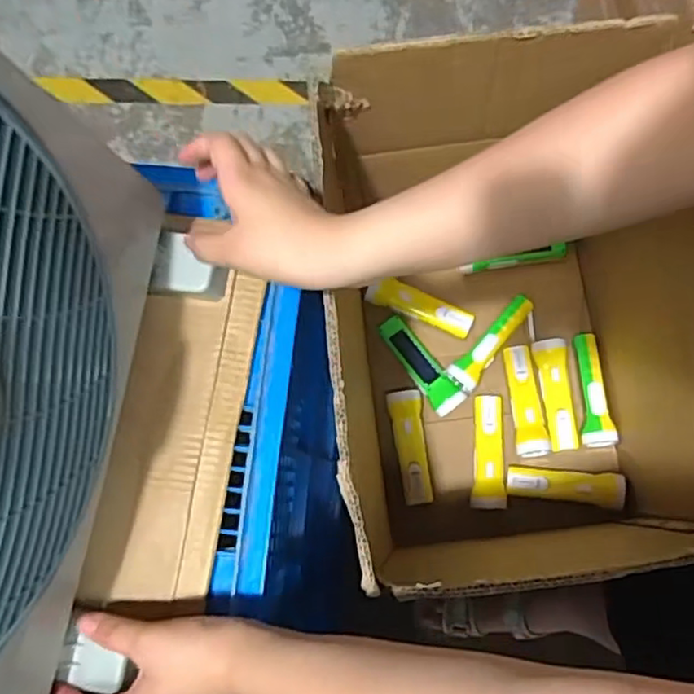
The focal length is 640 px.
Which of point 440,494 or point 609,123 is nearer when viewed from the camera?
point 609,123

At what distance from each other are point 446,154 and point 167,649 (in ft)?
1.933

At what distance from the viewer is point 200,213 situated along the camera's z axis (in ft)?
1.834

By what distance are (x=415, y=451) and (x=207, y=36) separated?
0.815m

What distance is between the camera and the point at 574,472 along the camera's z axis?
90.9 cm

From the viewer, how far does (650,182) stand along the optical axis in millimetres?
349

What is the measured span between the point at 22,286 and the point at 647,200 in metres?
0.339

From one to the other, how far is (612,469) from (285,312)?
61.4 centimetres

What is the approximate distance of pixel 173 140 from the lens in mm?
1147

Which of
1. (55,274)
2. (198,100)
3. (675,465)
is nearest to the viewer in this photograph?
(55,274)

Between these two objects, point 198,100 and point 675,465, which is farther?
point 198,100

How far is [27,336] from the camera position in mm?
351

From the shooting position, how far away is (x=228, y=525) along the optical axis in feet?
1.647

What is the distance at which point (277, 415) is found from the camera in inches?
20.61

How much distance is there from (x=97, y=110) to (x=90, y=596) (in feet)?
3.046

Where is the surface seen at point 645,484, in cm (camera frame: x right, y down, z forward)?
(40.5, 18.6, 82.3)

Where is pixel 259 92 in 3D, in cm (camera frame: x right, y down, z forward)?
(-14.2, -43.3, 114.2)

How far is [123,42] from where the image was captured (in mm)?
1196

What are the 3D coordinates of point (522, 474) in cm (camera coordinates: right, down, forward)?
(25.9, 18.7, 91.3)

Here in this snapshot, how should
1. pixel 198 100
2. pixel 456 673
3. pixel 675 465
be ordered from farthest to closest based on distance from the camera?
pixel 198 100
pixel 675 465
pixel 456 673

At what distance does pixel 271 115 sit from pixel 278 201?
30.35 inches

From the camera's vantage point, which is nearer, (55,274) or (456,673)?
(456,673)

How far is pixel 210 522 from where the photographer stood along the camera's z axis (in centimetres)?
49.5
